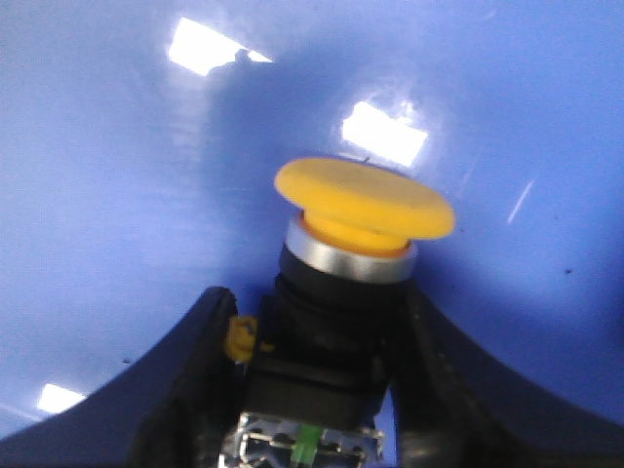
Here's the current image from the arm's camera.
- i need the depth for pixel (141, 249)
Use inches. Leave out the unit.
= 5.1
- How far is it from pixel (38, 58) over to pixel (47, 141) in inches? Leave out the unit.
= 0.8
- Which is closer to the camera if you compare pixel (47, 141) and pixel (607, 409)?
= pixel (47, 141)
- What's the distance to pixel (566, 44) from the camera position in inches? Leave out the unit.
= 4.7
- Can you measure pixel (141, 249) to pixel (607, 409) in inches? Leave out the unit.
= 5.6
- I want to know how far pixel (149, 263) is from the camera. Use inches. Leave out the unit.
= 5.1
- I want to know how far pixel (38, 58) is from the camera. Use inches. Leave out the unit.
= 4.6
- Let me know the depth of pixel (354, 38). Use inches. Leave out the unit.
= 4.6
